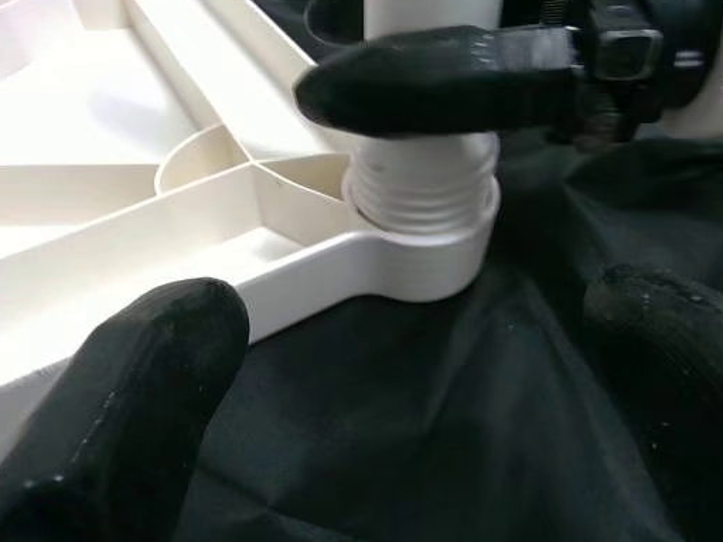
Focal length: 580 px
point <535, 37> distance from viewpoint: 12.9 centimetres.
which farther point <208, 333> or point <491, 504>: Point <491, 504>.
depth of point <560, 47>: 12.8 centimetres.
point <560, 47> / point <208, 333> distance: 10.1 centimetres.
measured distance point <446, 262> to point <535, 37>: 7.9 centimetres.
